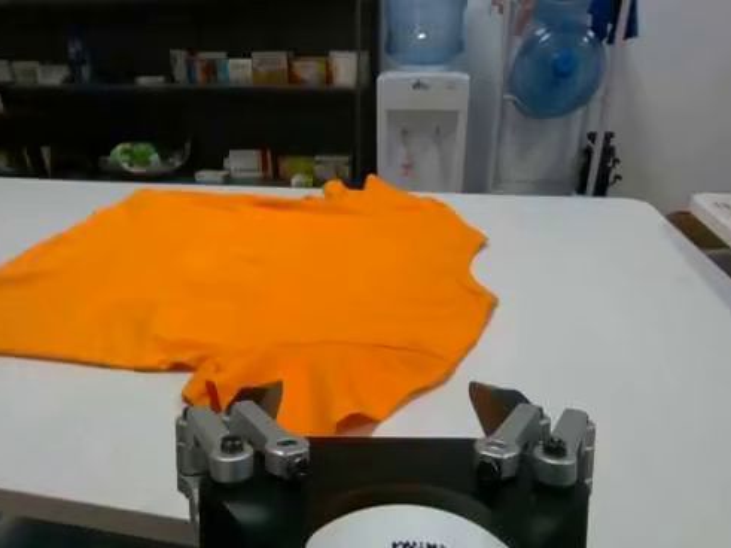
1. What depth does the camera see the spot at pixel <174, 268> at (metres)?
Around 0.535 m.
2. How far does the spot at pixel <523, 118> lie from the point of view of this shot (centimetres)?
Around 192.5 cm.
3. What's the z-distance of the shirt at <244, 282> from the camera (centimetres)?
Around 50.6 cm.
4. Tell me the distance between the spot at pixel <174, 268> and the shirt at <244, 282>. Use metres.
Around 0.092 m.
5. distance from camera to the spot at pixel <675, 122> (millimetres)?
Around 1838 mm.
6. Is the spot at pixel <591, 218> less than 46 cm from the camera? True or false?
False.
